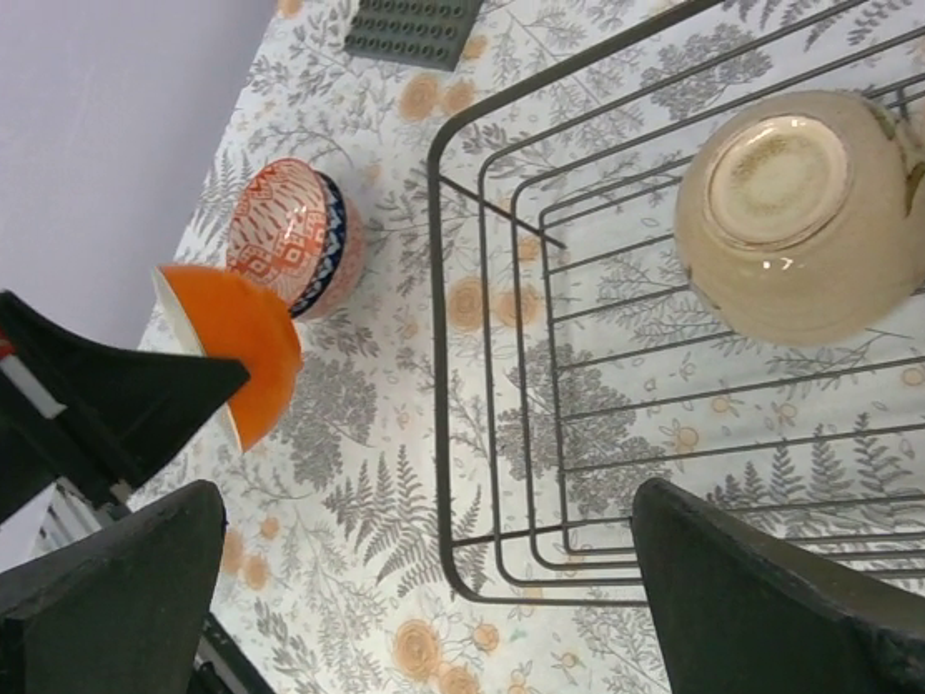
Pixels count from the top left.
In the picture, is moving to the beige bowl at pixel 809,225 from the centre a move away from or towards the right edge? towards
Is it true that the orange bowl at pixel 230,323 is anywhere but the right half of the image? yes
